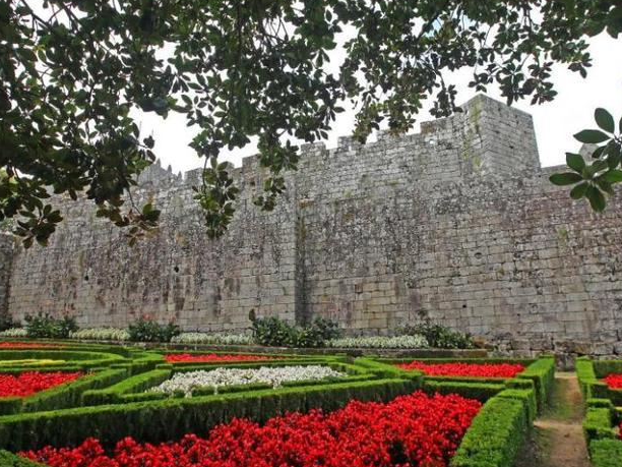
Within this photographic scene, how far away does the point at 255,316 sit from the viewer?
49.0 feet

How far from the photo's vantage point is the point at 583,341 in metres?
10.7

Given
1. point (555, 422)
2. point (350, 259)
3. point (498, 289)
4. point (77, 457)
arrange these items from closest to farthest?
point (77, 457)
point (555, 422)
point (498, 289)
point (350, 259)

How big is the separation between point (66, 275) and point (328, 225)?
12.3 meters

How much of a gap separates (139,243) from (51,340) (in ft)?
14.8

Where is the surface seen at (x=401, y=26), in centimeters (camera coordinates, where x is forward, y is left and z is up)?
(491, -99, 222)

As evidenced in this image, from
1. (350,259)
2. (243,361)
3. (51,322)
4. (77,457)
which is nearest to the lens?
(77,457)

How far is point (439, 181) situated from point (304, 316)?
6629mm

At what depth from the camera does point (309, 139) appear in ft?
16.3

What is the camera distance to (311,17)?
14.0 ft

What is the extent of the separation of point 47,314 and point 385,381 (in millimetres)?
18095

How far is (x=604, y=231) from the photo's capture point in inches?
435

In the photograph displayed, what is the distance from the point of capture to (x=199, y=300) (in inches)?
641

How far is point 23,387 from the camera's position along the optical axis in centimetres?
664

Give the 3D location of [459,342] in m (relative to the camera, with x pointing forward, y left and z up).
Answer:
(11.72, -3.88, -2.83)

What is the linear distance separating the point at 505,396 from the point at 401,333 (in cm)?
742

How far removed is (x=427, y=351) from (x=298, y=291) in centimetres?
500

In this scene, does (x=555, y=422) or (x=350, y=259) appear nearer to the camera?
(x=555, y=422)

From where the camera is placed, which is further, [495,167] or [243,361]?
[495,167]

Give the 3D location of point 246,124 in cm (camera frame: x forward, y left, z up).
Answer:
(457, 63, 108)

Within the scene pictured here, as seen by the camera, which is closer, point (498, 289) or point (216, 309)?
point (498, 289)

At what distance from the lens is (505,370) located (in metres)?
8.27

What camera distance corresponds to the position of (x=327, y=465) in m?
3.72
